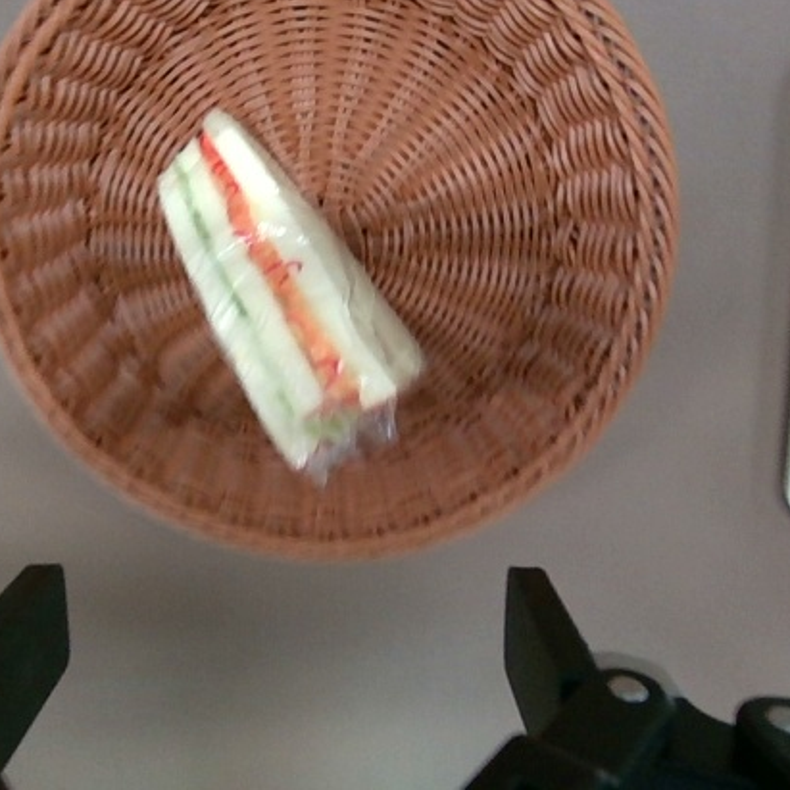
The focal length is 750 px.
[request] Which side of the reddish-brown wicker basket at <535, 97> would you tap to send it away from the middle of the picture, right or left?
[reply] left
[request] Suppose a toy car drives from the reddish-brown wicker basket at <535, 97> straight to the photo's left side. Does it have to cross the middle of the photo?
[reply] yes
